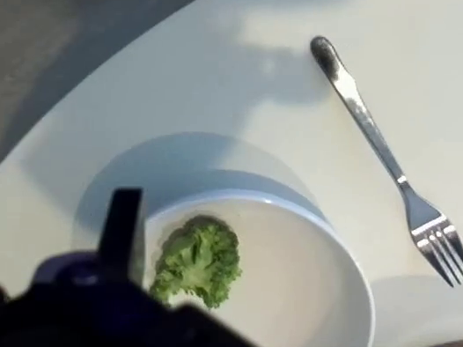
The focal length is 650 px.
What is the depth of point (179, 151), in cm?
44.8
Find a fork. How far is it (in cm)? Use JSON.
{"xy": [434, 236], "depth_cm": 44.9}
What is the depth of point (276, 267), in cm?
45.8
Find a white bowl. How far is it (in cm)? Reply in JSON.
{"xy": [297, 308], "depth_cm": 46.3}
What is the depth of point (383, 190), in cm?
44.6
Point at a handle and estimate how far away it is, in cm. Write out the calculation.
Location: (325, 53)
Edge pixels: (314, 37), (408, 187)
Size in pixels = √((408 − 314)² + (187 − 37)²) = 177 px
Real size ≈ 12.2 cm
Distance = focal length × real size ÷ size in pixels = 650 × 12.2 ÷ 177 = 44.8 cm
